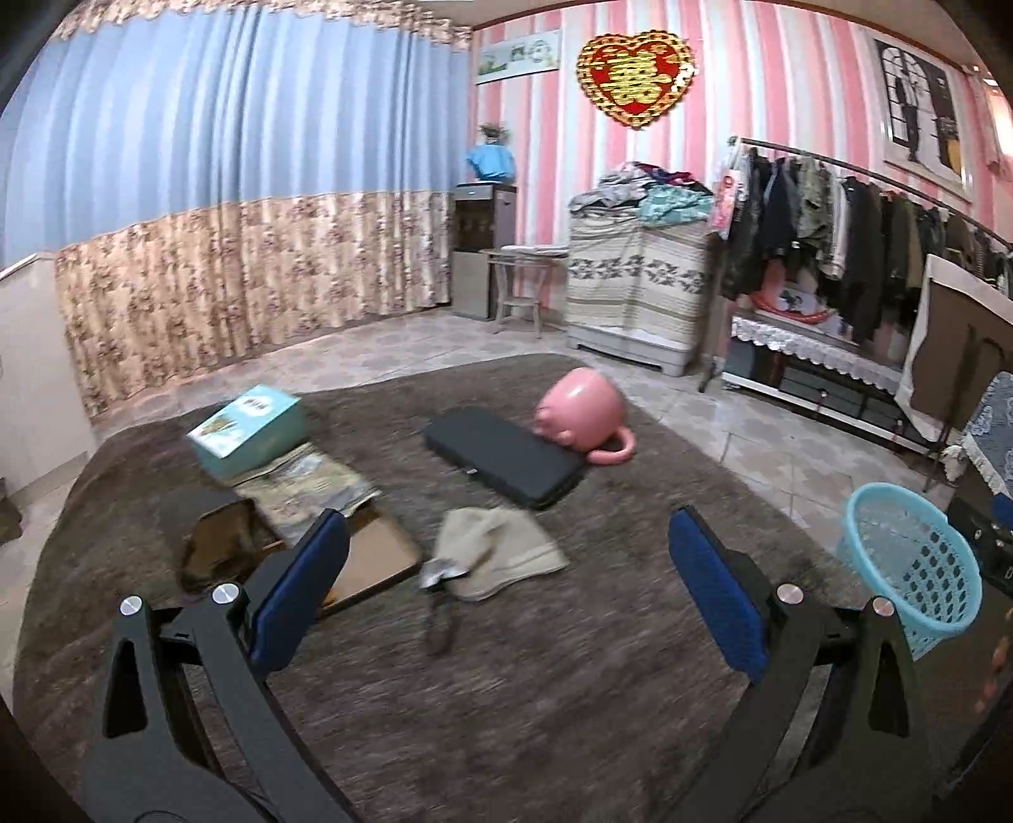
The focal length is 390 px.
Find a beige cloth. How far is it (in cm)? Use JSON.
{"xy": [501, 547], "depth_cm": 25.5}
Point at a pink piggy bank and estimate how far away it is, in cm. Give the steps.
Position in the image: (582, 409)
Endpoints: (547, 392), (634, 438)
Size in pixels = √((634 − 547)² + (438 − 392)²) = 98 px
Real size ≈ 10.0 cm
Depth = focal length × real size / size in pixels = 390 × 10.0 / 98 = 39.8 cm
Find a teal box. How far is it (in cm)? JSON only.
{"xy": [261, 424], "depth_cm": 31.8}
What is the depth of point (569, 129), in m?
2.193
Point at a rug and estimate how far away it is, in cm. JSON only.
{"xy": [578, 696], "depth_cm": 16.8}
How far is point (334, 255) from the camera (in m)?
2.243
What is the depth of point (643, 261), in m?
1.829
